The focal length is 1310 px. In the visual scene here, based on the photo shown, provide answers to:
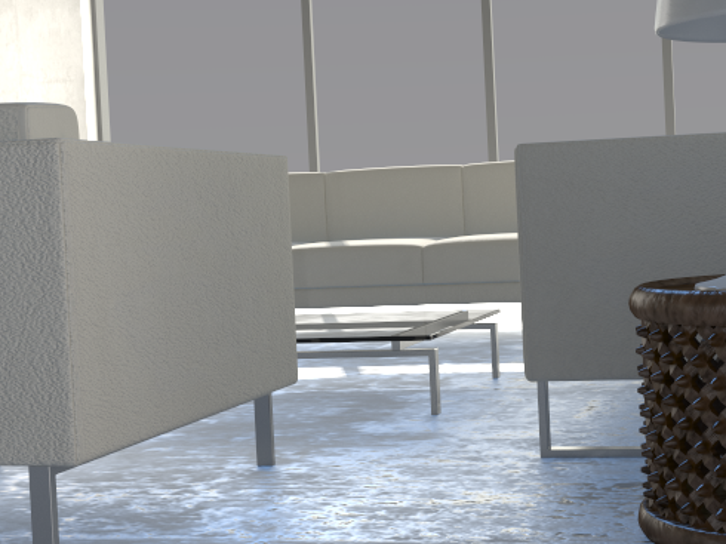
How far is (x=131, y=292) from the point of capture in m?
1.95

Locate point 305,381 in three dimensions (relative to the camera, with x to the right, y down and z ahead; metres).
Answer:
(-0.16, 0.32, 3.84)

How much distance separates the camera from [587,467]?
2346 mm

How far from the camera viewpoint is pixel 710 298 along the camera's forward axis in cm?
165

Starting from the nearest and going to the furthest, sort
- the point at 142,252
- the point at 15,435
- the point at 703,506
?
1. the point at 703,506
2. the point at 15,435
3. the point at 142,252

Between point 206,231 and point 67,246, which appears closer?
point 67,246

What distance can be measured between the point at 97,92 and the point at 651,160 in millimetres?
5828

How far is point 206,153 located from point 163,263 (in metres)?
0.24

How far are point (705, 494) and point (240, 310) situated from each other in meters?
0.93

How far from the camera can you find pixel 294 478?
7.98 feet

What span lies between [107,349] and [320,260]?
2.79 metres

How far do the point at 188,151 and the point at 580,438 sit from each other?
1025 millimetres

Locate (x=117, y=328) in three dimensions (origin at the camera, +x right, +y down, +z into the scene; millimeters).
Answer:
(-344, 79, 1915)

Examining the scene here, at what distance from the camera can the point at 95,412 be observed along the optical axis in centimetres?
185

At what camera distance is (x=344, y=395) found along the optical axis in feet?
11.5

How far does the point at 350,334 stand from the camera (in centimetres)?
316

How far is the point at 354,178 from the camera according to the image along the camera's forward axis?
5.24 metres

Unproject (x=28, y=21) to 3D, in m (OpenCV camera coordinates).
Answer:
(-1.89, -1.43, 7.70)

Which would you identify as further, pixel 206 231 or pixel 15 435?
pixel 206 231

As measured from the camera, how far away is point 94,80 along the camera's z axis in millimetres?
7704

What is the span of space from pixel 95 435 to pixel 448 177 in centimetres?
340

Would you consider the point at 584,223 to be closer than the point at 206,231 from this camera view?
No

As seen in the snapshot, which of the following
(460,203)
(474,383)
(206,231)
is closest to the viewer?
(206,231)
